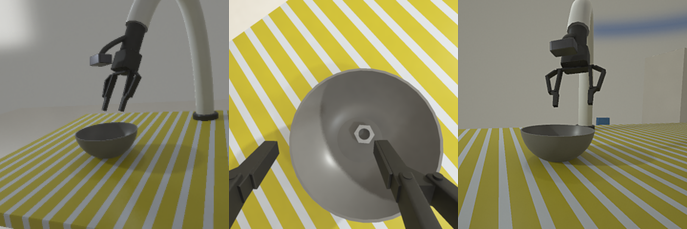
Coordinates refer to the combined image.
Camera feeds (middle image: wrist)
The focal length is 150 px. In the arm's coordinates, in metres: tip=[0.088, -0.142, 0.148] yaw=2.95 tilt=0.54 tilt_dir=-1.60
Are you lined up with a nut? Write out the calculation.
Nut: pixel (370, 133)
Going straight down, the gripper lands at: (339, 143)
Offset right in the image ≈ 0.047 m
Offset up in the image ≈ 0.015 m
Image right, in the arm's axes = (cos(yaw), sin(yaw)) = (cos(2.95), sin(2.95)) = (-0.982, 0.190)
Image up, in the arm's axes = (-sin(yaw), cos(yaw)) = (-0.190, -0.982)
Move = offset right × image right + offset up × image up = 0.047 × (-0.982, 0.190) + 0.015 × (-0.190, -0.982) = (-0.049, -0.006) m
Target = tip + move = (0.088, -0.142) + (-0.049, -0.006) = (0.039, -0.148) m
Distance to move = √((-0.049)² + (-0.006)²) = 0.049 m
Lined up (within 0.02 m)? 0.049 ≥ 0.02, so no
